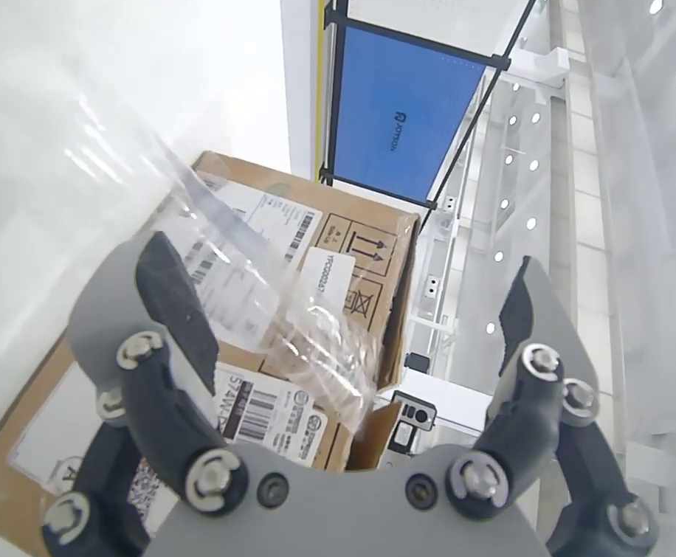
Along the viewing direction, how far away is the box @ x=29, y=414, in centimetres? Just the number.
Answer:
17.4
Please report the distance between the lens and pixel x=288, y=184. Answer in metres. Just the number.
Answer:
0.244
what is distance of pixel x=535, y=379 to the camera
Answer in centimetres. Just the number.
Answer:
7.9
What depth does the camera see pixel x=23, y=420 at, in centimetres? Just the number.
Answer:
17.3
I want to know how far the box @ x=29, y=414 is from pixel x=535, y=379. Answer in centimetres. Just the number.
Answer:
22.1
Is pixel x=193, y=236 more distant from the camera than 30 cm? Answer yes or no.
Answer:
No.
